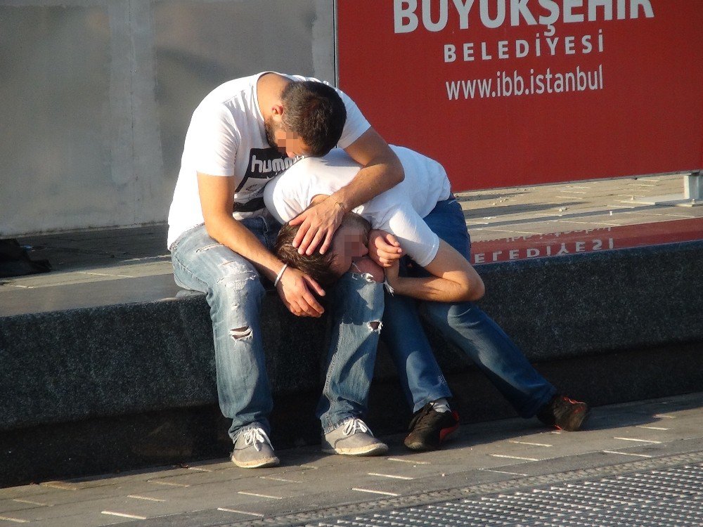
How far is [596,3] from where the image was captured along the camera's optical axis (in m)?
13.1

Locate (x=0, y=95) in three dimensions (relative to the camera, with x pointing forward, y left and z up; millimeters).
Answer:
(11516, 1795, 860)

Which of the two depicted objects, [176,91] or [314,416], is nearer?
[314,416]

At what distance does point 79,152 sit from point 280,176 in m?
4.33

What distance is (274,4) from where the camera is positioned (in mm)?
12414

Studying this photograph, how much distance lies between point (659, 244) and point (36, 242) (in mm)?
6960

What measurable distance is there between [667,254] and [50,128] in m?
4.07

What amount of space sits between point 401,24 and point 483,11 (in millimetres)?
604

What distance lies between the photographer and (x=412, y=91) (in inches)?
491

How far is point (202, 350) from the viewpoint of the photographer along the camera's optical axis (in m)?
7.59

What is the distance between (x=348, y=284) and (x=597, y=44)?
596 cm

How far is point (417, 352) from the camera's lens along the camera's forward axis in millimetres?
7664

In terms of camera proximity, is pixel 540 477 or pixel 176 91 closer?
pixel 540 477

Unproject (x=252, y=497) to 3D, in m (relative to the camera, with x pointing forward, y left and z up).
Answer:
(6.64, 0.29, -0.69)

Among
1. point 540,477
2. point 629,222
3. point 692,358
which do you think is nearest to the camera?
point 540,477

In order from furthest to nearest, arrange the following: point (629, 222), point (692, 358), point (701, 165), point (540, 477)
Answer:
point (701, 165) → point (629, 222) → point (692, 358) → point (540, 477)

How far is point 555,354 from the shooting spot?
864 centimetres

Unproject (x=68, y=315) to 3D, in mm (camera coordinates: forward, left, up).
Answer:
(7234, 908, -168)

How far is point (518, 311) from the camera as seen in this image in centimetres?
852

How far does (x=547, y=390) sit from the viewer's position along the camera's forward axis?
8.02 metres

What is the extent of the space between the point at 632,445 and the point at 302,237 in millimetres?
1318

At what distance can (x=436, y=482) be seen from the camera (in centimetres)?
682
